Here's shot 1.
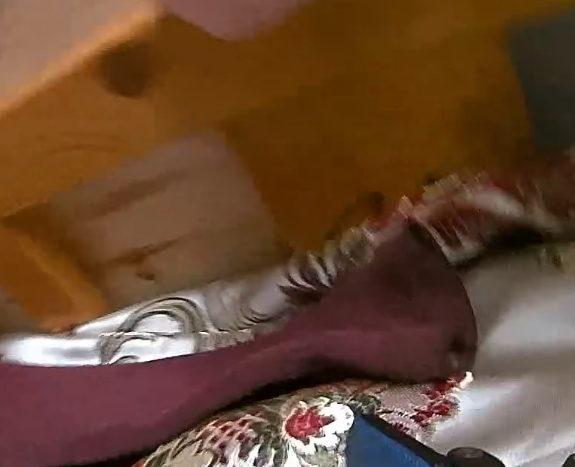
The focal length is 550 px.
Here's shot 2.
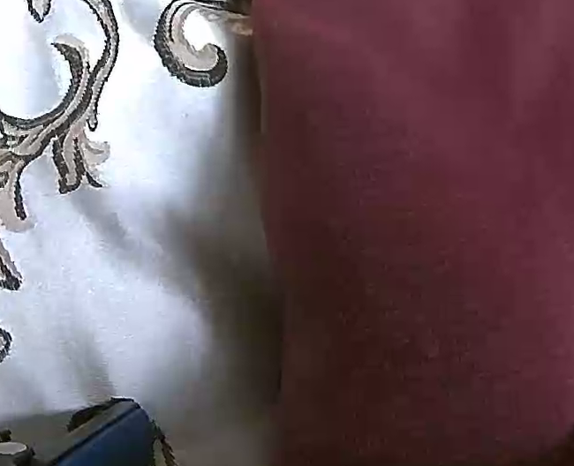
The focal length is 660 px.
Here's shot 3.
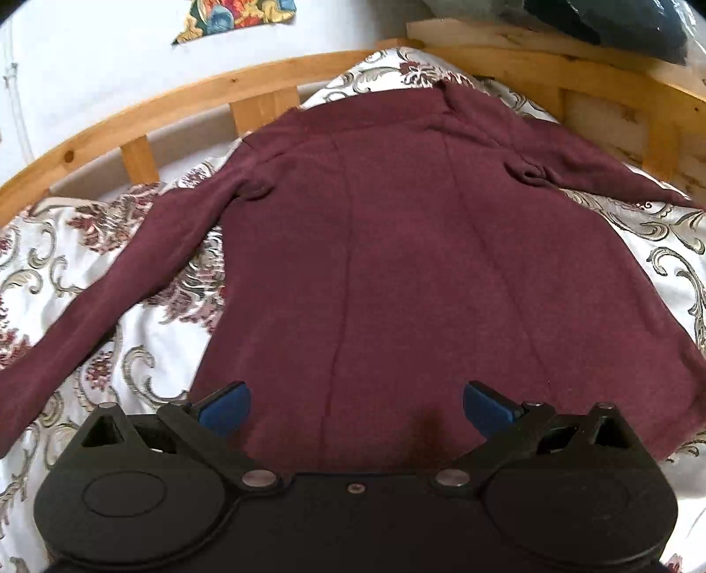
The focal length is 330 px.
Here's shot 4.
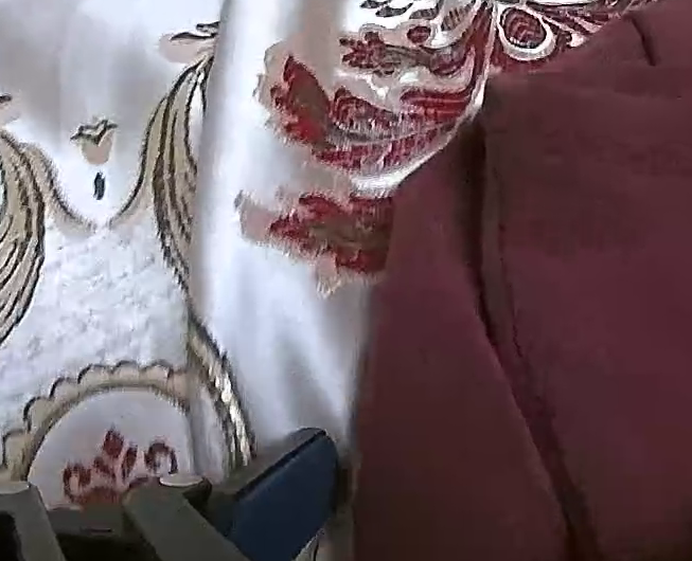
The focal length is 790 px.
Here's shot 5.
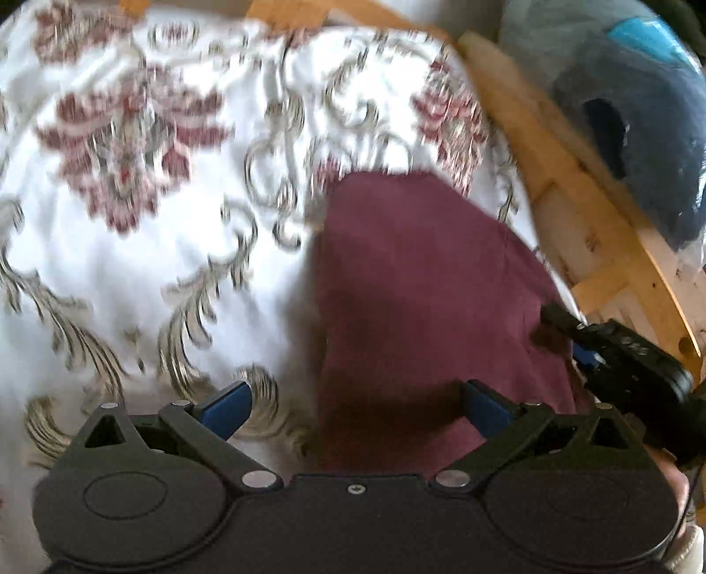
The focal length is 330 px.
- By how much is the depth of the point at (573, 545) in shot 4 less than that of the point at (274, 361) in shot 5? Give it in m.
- 0.067 m
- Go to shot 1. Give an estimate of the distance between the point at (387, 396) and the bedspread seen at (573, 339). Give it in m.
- ~0.057 m
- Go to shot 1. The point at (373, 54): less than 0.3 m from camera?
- Yes
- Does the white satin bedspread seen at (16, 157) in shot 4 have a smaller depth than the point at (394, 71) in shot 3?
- Yes
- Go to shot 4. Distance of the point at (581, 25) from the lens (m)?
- ~0.210 m
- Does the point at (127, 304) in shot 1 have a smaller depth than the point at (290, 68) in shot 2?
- No
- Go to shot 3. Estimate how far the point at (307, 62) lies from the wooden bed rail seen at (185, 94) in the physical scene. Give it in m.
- ~0.210 m
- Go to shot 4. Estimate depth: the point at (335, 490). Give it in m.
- ~0.147 m
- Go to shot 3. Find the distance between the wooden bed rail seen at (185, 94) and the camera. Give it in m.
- ~0.374 m
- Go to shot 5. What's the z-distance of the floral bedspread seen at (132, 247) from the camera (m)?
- ~0.176 m
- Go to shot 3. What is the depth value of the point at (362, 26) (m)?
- ~0.500 m
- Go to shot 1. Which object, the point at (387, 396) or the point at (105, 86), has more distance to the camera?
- The point at (105, 86)
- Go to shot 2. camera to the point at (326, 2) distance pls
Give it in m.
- ~0.197 m
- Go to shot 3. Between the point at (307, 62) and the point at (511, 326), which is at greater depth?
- The point at (307, 62)
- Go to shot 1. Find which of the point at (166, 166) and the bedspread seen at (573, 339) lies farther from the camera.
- The point at (166, 166)
